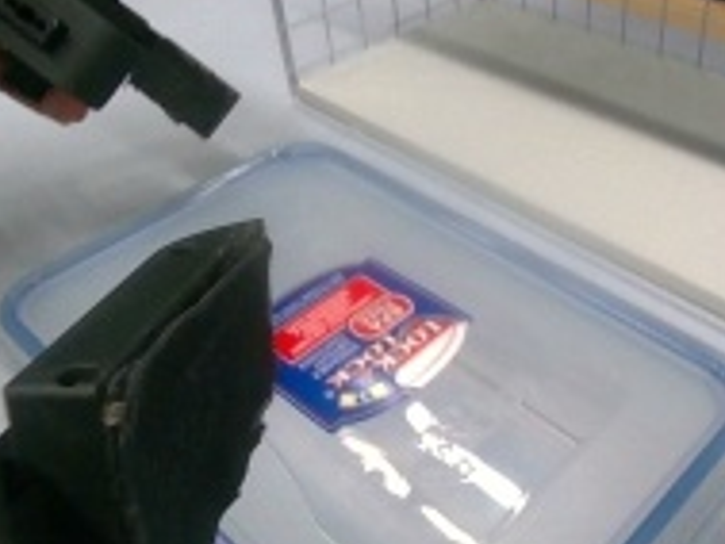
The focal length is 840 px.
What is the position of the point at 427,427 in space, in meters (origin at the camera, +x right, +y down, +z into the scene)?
(0.016, 0.037, 0.199)

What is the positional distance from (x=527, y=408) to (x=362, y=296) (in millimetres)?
59

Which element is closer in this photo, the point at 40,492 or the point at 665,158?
the point at 40,492

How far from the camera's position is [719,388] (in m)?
0.201

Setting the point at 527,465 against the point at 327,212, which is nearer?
the point at 527,465

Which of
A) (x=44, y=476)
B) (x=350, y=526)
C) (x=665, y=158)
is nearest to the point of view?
(x=44, y=476)

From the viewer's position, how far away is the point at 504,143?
0.393 metres

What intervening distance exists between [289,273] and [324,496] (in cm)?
7.9

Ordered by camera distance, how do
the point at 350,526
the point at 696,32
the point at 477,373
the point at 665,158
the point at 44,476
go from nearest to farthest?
1. the point at 44,476
2. the point at 350,526
3. the point at 477,373
4. the point at 665,158
5. the point at 696,32

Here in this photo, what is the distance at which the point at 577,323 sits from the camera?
22.1 centimetres

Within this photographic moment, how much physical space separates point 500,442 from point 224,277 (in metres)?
0.124

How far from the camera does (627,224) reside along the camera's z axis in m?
0.336

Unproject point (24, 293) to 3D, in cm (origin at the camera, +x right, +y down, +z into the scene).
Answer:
(-9.7, 0.6, 26.3)

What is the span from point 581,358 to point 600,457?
0.031 meters

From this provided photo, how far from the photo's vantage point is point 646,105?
1.328 feet

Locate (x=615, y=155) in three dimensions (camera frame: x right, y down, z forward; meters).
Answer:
(0.118, -0.054, 0.375)

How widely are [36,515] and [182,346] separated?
1.7 centimetres

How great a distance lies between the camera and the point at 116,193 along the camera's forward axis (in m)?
0.420

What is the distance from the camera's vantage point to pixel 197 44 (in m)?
0.541

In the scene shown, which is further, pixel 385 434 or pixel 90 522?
pixel 385 434

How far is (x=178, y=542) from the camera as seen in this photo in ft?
0.250

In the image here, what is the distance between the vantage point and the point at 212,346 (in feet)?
0.270

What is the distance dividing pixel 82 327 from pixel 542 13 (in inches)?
18.83
